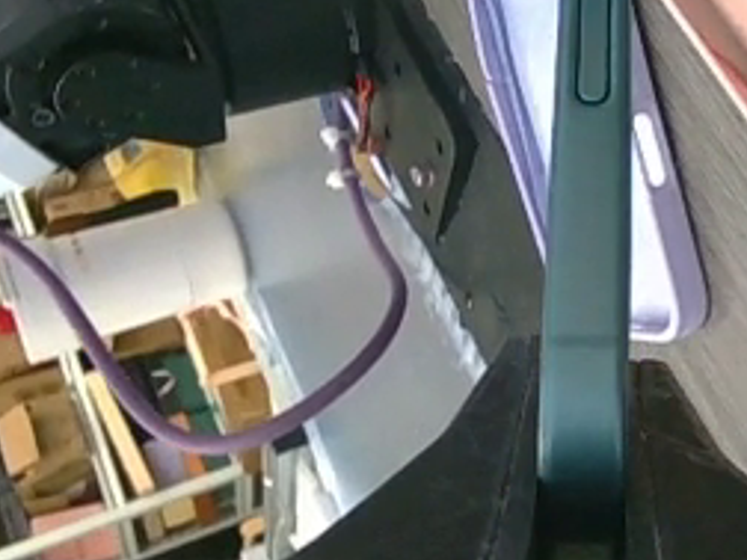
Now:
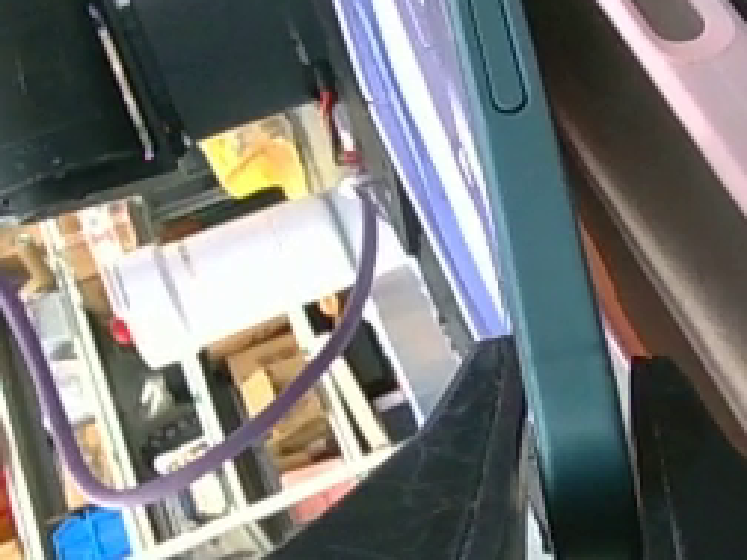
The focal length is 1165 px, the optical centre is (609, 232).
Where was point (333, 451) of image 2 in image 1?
[94, 496]
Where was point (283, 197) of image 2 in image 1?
[175, 200]
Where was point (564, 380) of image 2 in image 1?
moved
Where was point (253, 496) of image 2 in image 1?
out of view
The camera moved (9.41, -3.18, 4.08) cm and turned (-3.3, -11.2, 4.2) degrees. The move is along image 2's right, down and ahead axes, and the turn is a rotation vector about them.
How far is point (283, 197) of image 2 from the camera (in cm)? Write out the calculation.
In image 1: (175, 200)
Lens distortion: small
Without the rotation = (175, 200) rotated by (3.3, 11.2, -4.2) degrees = (415, 158)
Parallax in x = 415 - 283 = 132 px
Pixels from centre = 415 - 609 = -194 px
Depth = (focal length * move right - pixels from centre * move ahead) / parallax = (1165 * 9.41 - (-194) * 4.08) / 132 = (10962.65 - (-791.52)) / 132 = 11754.17 / 132 = 89.0 cm
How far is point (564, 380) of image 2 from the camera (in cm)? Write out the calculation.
In image 1: it moved, so can't triangulate
Estimated depth ≈ 10.0 cm
